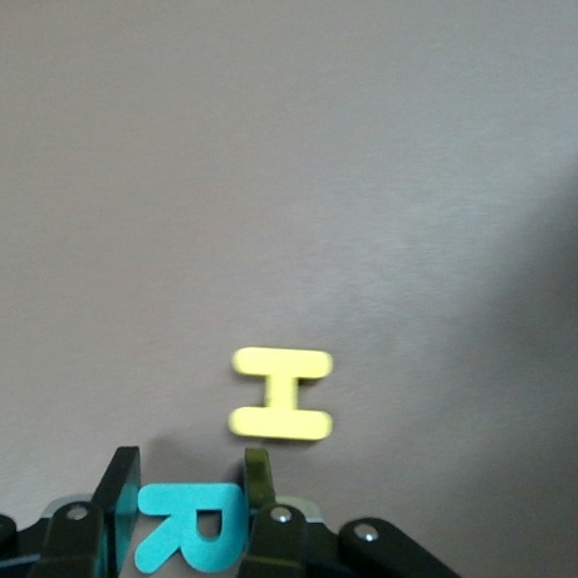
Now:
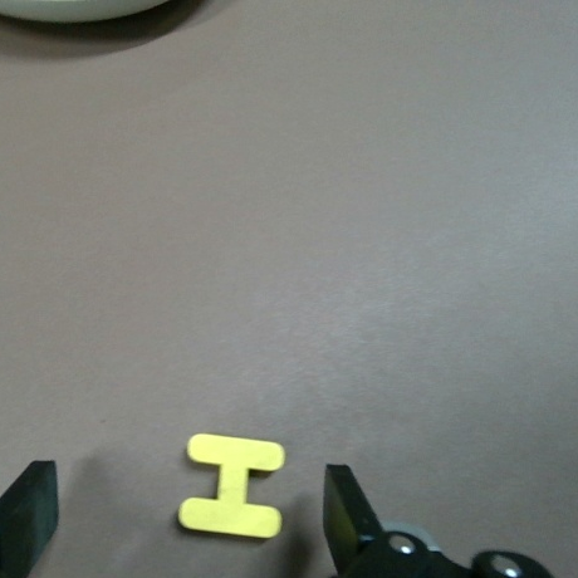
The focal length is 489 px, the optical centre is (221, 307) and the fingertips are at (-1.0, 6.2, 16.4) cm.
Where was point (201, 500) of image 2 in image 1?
[251, 409]
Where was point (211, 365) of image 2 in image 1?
[253, 281]
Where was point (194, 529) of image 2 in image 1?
[246, 435]
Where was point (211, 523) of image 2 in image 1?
[262, 429]
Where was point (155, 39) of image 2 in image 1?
out of view
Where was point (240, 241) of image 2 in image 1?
[274, 154]
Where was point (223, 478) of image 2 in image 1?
[271, 387]
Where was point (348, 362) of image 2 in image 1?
[393, 268]
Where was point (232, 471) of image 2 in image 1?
[280, 381]
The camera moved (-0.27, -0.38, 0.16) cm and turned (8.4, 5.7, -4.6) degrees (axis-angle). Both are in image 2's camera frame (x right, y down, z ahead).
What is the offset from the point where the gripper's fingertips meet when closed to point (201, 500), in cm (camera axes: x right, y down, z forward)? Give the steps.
Match in image 1: (251, 409)
Lens distortion: small, but the shift is too small to rely on once the turn is undone
Depth ≈ 15.2 cm
Right of the camera = (x - centre x) · depth / focal length = (201 - 221) · 15.2 / 489 = -0.6 cm
Down from the camera = (y - centre y) · depth / focal length = (500 - 307) · 15.2 / 489 = 6.0 cm
Offset = (right, down, depth) - fingertips = (-0.6, 6.0, 15.2) - (-1.0, 6.2, 16.4) = (0.4, -0.2, -1.2) cm
If I closed now, would that point be between the fingertips? yes
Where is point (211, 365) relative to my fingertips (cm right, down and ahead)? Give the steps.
Match in image 1: (253, 281)
Lens distortion: small
Corrected for the turn = (253, 281) rotated by (-8.4, -5.7, 4.6) degrees = (203, 354)
Disparity in y = 354 - 365 = -11 px
Pixels from centre = 354 - 307 = 47 px
Depth = (focal length · move down - pixels from centre · move ahead) / disparity = (489 · (-0.38) - 47 · 0.16) / (-11) = (-185.82 - 7.52) / (-11) = -193.34 / (-11) = 17.6 cm
Right of the camera = (x - centre x) · depth / focal length = (211 - 221) · 17.6 / 489 = -0.4 cm
Down from the camera = (y - centre y) · depth / focal length = (365 - 307) · 17.6 / 489 = 2.1 cm
Offset = (right, down, depth) - fingertips = (-0.4, 2.1, 17.6) - (-1.0, 6.2, 16.4) = (0.6, -4.1, 1.2) cm
If I closed now, would that point be between the fingertips? no
